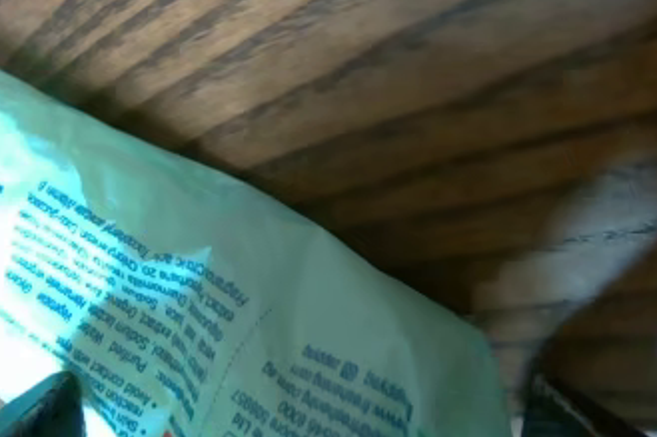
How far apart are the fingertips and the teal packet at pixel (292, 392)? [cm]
0.9 cm away.

